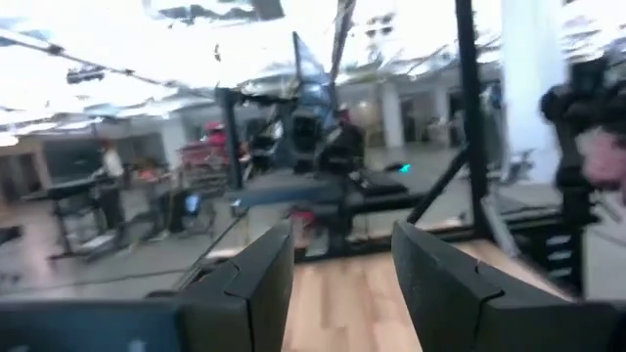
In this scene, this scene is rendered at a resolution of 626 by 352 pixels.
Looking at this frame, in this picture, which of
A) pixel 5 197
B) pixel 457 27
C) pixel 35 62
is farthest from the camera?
pixel 5 197

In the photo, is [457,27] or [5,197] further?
[5,197]

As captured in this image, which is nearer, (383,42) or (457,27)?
(457,27)

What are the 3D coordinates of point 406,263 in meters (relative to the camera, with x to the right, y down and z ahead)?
(0.027, 0.025, 0.093)

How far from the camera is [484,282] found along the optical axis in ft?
0.21

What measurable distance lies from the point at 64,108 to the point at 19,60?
0.58m

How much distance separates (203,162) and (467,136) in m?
3.45

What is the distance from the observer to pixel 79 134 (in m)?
3.63

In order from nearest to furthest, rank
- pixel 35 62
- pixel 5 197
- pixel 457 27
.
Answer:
1. pixel 457 27
2. pixel 35 62
3. pixel 5 197

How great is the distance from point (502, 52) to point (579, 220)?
274.1 cm

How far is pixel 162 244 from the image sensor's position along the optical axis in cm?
317.4

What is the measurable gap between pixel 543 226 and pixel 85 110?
172.12 inches

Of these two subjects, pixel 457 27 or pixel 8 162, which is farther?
pixel 8 162

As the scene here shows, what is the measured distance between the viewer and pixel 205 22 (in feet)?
11.62

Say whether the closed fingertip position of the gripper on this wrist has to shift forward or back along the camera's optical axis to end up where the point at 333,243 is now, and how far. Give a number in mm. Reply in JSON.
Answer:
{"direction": "forward", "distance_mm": 575}

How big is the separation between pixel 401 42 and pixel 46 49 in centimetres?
388.3

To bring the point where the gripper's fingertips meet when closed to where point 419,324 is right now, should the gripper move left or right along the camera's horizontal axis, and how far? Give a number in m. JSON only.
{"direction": "right", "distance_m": 0.018}

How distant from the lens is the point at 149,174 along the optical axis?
380.3cm

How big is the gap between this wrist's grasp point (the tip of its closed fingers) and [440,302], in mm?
42

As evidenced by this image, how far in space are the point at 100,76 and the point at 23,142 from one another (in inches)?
45.03

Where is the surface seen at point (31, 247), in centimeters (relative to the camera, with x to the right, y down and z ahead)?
(-338.3, 82.2, 373.3)

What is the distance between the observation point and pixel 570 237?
2.163 feet

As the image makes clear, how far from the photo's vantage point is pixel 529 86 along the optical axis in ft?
9.21

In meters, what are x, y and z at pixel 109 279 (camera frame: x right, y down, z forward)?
(-1.737, 0.842, 2.635)

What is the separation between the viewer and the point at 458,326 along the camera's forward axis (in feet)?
0.22

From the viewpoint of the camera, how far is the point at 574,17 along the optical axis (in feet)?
8.69

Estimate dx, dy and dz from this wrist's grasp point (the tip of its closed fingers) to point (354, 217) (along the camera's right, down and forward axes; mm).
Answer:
(88, 79, 698)
